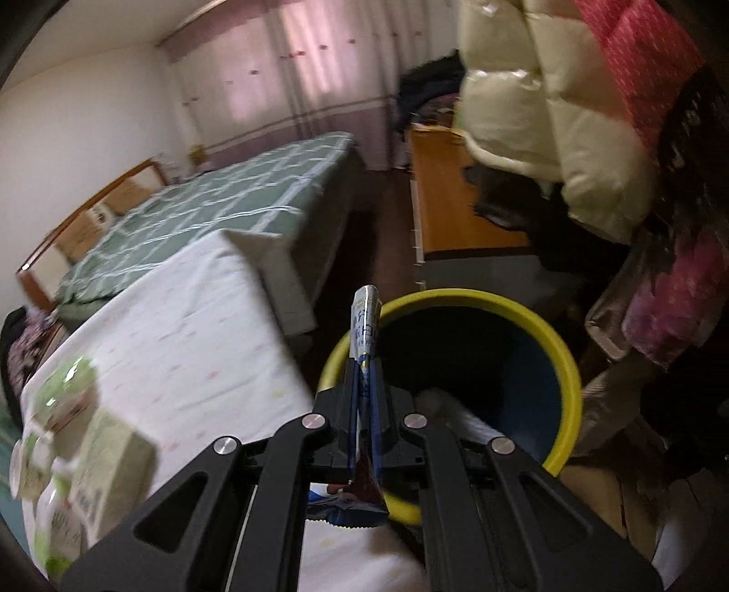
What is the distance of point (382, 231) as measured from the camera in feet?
6.205

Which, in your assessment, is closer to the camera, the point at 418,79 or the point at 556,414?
the point at 556,414

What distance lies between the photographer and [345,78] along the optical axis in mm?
2107

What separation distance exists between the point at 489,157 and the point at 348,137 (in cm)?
180.1

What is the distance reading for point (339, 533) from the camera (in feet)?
0.381

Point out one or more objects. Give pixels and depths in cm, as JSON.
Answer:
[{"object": "wrapper", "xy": [365, 319], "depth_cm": 13.7}, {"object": "bin", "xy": [562, 349], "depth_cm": 21.2}]

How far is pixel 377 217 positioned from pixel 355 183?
34.6cm

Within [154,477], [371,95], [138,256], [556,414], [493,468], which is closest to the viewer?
[493,468]

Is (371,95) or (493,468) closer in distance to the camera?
(493,468)

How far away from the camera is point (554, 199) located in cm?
28.0

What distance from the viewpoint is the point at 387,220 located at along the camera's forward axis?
2.001 m

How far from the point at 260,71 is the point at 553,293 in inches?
125.25

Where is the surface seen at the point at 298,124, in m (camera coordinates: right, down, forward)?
(-0.654, -1.812, 2.464)

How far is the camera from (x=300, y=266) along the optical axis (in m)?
0.993

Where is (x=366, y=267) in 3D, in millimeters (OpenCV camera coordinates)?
(30, -177, 1636)

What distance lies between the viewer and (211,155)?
2731 millimetres

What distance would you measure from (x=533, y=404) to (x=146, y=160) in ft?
11.427

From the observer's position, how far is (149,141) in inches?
81.52
